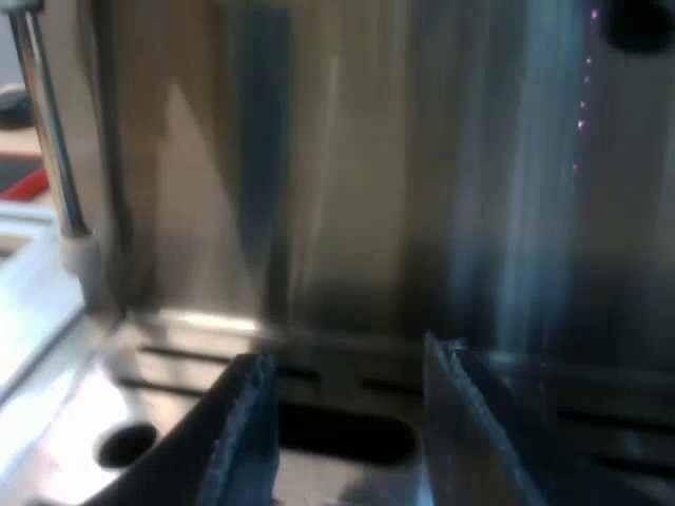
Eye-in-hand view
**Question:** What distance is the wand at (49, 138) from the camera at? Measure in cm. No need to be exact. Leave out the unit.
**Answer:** 20

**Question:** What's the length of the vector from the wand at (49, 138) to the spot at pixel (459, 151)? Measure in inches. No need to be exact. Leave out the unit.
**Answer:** 5

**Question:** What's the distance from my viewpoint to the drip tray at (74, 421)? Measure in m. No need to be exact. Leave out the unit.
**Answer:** 0.20

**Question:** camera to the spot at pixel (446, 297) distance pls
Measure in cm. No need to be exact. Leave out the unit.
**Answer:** 21

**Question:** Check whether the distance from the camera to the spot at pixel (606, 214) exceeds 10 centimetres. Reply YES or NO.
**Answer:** YES

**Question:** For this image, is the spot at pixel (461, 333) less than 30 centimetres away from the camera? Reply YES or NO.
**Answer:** YES

